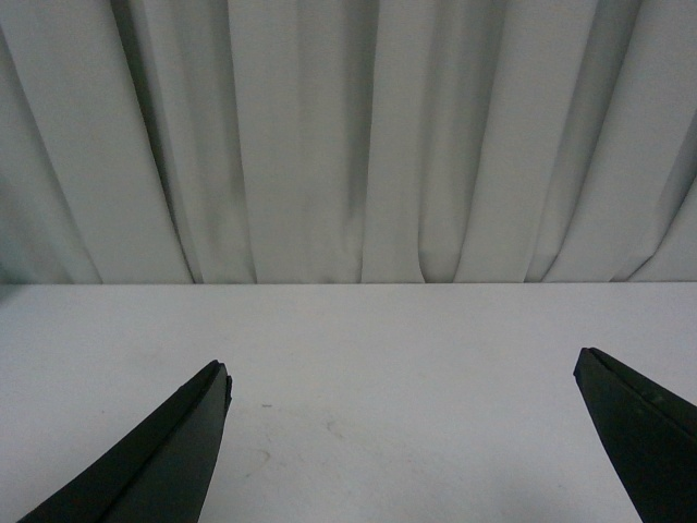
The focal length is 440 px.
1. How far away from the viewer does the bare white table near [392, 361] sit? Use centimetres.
About 47 cm.
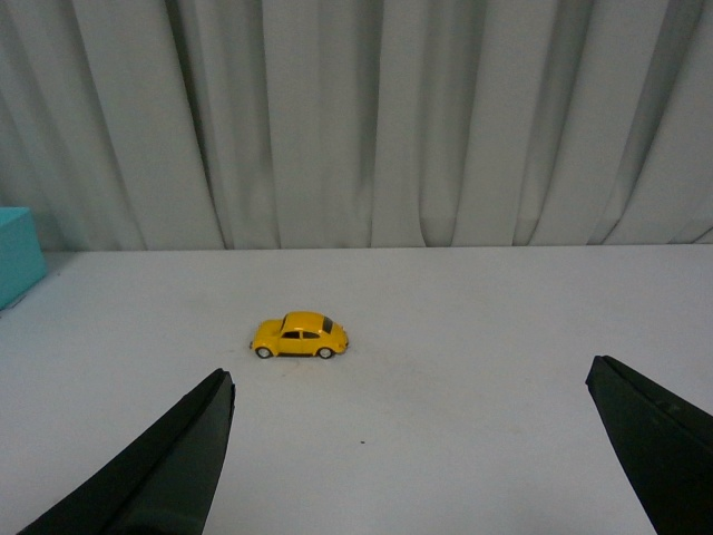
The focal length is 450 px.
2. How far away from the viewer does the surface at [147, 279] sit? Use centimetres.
About 66 cm.
